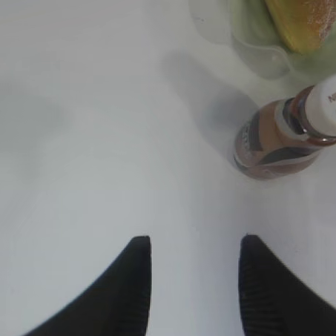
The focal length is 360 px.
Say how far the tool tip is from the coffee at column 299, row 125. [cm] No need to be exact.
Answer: 13
